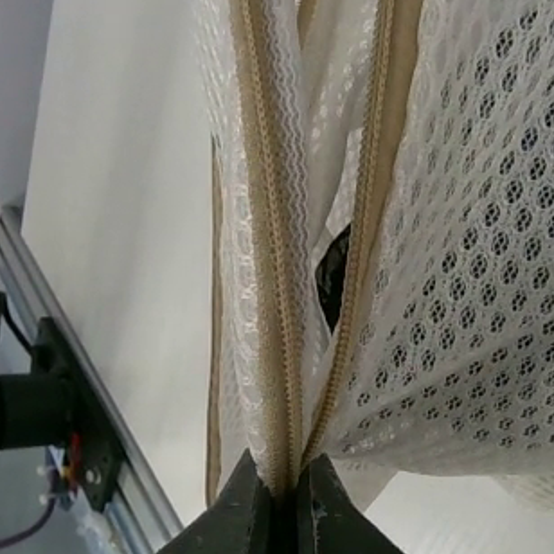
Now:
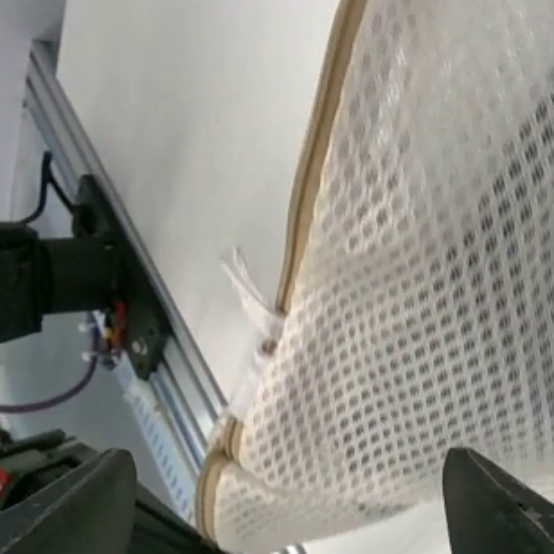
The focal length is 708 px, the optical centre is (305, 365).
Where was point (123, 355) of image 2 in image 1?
[79, 491]
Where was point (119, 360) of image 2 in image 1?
[75, 497]
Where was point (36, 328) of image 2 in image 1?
out of view
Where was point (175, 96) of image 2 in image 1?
[124, 226]
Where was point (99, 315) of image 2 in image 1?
[57, 454]
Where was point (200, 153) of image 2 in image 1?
[147, 273]
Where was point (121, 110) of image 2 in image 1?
[77, 250]
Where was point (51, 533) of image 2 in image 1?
on the gripper
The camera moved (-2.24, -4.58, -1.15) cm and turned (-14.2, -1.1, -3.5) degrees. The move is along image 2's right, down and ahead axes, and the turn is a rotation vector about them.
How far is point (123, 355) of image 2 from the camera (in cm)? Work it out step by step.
In image 1: (79, 491)
Lens distortion: small
Corrected for the turn = (79, 491) rotated by (14.2, 1.1, 3.5) degrees = (94, 301)
Disparity in y = 301 - 355 = -54 px
Pixels from centre = 301 - 365 = -64 px
Depth = (focal length · move down - pixels from centre · move ahead) / disparity = (708 · (-4.58) - (-64) · (-1.15)) / (-54) = (-3242.64 - 73.6) / (-54) = -3316.24 / (-54) = 61.4 cm
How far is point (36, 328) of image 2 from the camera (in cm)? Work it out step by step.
In image 1: out of view, so can't triangulate
Estimated depth ≈ 55.6 cm
